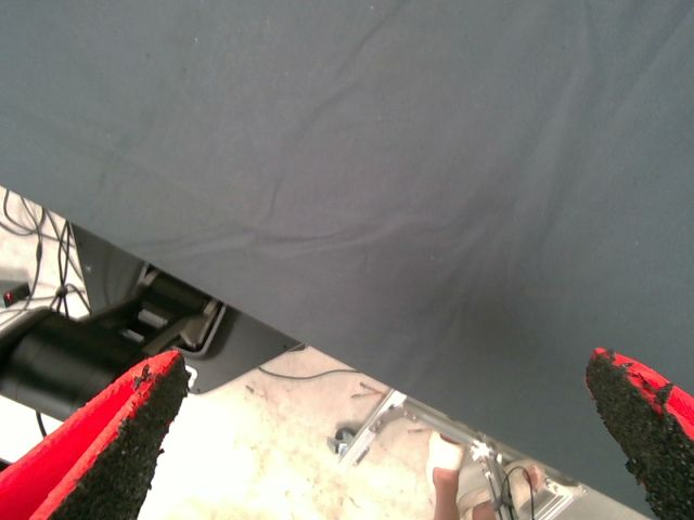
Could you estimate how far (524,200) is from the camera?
0.967 ft

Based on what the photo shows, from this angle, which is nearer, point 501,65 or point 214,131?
point 501,65

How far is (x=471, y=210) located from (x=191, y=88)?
0.698ft

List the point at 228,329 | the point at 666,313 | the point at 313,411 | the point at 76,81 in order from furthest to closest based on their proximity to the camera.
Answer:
the point at 313,411 > the point at 228,329 > the point at 666,313 > the point at 76,81

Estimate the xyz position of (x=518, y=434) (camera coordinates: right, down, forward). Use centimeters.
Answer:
(14.5, 15.9, 36.2)

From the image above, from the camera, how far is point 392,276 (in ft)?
1.057

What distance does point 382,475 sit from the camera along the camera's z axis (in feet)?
4.817

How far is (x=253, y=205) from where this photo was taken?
31.0 centimetres

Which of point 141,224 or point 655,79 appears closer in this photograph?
point 655,79

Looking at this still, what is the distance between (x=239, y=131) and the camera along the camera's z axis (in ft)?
0.955

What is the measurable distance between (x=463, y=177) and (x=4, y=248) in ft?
4.800

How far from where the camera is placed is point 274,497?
1.482 m

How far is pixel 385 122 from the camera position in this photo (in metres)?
0.283

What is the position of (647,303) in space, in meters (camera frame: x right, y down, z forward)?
(0.224, 0.038, 0.313)

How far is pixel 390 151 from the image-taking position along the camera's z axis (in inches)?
11.41

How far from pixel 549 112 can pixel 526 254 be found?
0.328 feet

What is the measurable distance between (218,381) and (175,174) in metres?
0.879

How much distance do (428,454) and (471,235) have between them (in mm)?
1358

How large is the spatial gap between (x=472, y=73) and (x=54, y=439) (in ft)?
0.919

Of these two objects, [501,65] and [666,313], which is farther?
[666,313]

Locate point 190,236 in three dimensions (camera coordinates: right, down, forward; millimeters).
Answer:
(-126, -14, 321)

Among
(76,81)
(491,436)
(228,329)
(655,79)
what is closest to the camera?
(655,79)

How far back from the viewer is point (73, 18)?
0.272 metres
